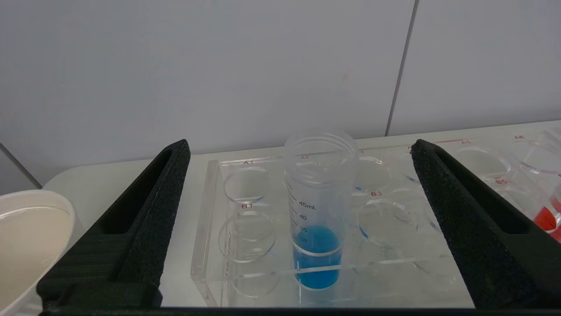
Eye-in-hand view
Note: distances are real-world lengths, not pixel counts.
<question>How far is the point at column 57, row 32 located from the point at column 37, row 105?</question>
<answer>about 8.6 centimetres</answer>
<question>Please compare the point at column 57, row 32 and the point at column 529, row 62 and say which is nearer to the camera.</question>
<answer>the point at column 57, row 32</answer>
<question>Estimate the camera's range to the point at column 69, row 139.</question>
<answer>about 29.8 centimetres</answer>
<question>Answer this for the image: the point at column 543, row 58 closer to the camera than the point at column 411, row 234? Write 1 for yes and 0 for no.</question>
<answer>0</answer>
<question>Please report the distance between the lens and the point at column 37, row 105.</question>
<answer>about 27.3 centimetres</answer>
